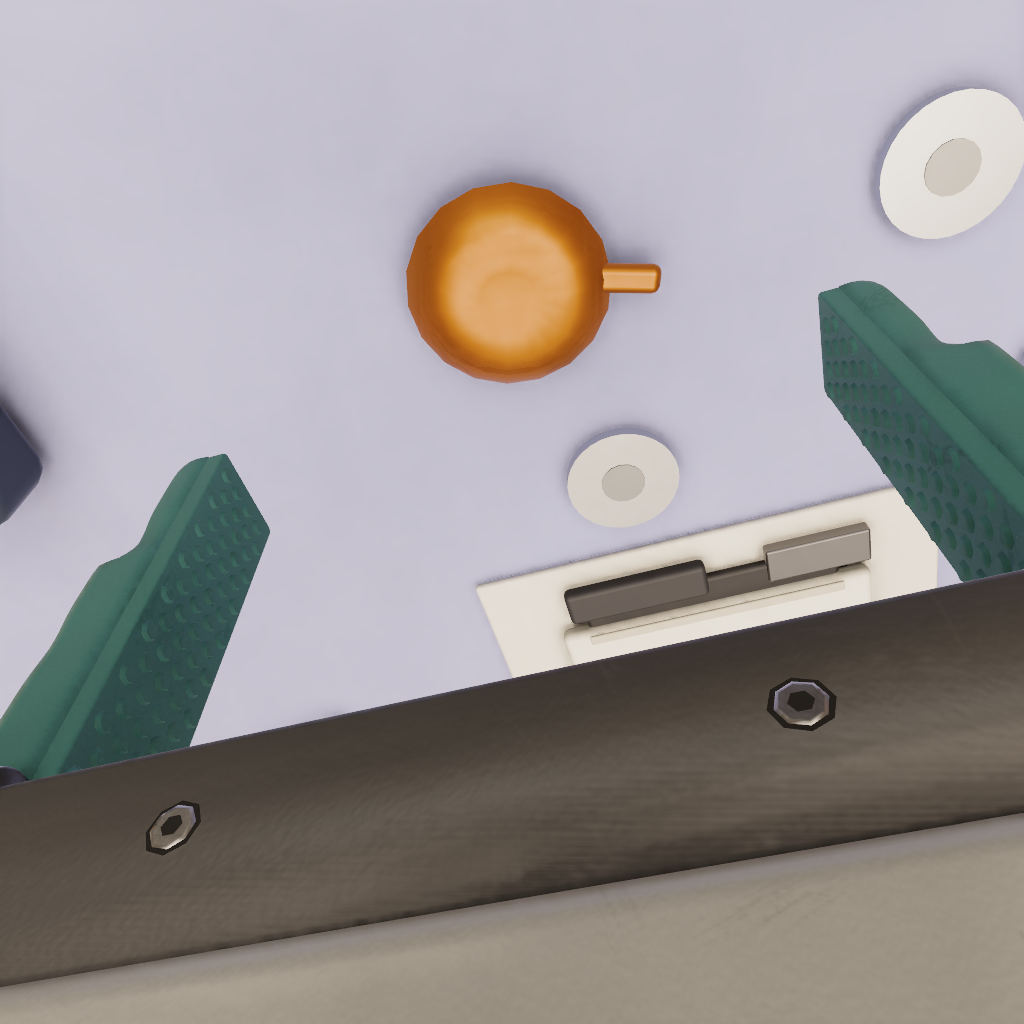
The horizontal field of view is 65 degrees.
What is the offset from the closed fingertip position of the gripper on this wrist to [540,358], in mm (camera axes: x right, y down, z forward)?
(6, -25, 71)

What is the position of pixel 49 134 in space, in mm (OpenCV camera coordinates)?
(-115, -94, 201)

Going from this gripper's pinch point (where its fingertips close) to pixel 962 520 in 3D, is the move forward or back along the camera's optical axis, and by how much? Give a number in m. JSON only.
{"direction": "back", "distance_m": 0.054}

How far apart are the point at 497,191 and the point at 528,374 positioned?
0.050 meters

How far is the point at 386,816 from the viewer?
0.060 meters

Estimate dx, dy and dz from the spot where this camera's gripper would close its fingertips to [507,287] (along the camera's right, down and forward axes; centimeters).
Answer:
(-0.3, -4.2, 5.9)

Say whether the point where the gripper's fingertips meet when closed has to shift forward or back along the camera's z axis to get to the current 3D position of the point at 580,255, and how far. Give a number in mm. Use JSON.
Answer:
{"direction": "forward", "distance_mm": 56}

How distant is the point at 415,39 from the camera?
0.625 feet

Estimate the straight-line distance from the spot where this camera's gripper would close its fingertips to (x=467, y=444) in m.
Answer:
0.104

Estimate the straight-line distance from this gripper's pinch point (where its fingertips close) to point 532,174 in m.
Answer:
0.090

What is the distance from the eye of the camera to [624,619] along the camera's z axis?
0.291m

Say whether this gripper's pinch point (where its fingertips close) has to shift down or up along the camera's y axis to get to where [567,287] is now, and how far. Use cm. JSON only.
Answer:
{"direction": "up", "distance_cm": 4.2}

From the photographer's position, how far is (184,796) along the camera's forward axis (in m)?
0.068

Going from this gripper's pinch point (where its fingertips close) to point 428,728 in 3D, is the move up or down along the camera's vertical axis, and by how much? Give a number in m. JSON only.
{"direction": "down", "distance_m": 0.035}

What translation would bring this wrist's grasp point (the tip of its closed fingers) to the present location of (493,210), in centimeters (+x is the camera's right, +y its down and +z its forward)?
(-0.6, -5.8, 5.0)

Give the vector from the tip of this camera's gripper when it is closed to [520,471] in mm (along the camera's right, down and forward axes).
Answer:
(1, 4, 110)

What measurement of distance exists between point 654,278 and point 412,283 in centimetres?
6.5

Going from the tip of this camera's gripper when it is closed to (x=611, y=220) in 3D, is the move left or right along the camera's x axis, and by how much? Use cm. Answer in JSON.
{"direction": "right", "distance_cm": 2.5}

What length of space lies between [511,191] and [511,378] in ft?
0.165

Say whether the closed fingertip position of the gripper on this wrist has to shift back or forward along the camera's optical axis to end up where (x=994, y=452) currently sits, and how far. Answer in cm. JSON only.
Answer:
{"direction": "back", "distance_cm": 5.9}
